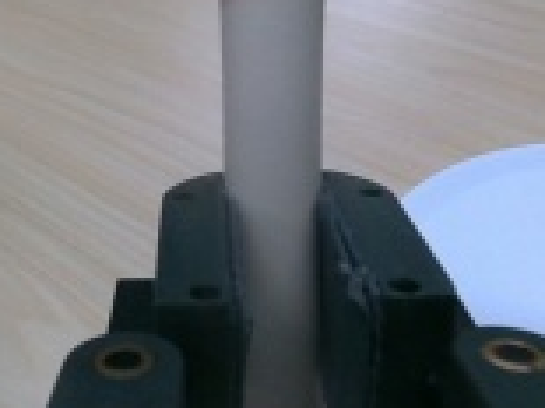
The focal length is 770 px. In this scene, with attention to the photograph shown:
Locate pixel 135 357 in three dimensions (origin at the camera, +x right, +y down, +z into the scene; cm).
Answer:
(-1.3, 1.4, 7.1)

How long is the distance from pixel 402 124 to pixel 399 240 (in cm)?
29.0

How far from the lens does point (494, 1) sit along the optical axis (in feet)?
1.496

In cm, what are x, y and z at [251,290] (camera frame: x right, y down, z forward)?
(-0.3, 1.1, 9.6)

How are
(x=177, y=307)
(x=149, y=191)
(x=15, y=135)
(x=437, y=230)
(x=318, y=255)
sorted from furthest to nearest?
(x=15, y=135) > (x=149, y=191) > (x=437, y=230) > (x=318, y=255) > (x=177, y=307)

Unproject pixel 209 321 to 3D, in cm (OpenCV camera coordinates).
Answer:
(-0.6, 1.1, 7.4)

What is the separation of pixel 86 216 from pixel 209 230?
0.799 feet

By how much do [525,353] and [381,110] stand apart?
1.019ft

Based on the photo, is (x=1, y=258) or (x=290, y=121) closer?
(x=290, y=121)

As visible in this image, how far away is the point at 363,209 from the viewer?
95 millimetres

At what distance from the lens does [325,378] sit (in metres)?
0.096

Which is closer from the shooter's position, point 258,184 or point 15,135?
point 258,184

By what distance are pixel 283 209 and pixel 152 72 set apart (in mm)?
323

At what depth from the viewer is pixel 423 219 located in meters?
0.305

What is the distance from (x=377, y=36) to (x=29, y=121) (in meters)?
0.195

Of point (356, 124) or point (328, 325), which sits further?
point (356, 124)

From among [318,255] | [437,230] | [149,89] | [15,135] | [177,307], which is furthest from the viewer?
[149,89]

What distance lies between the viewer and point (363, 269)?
81mm

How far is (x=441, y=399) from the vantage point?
0.252 feet

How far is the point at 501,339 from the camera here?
75 mm

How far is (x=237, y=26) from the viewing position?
89mm

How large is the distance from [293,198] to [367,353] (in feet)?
0.078

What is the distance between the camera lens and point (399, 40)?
0.426 m
